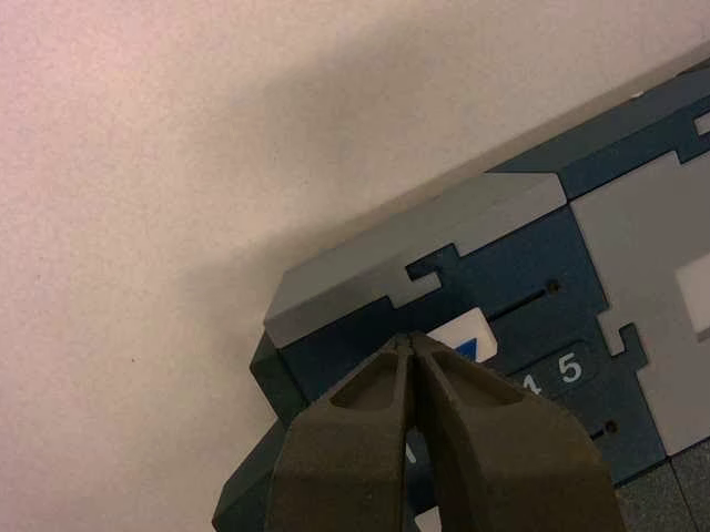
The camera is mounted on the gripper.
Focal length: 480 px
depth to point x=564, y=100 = 21.9 cm.
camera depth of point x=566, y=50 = 21.5 cm.
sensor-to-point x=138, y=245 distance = 22.4 cm.
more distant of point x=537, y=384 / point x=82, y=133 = Point x=82, y=133.
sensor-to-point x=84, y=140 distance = 21.5 cm.
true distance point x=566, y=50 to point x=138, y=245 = 21.6 cm.
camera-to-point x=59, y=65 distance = 21.0 cm.
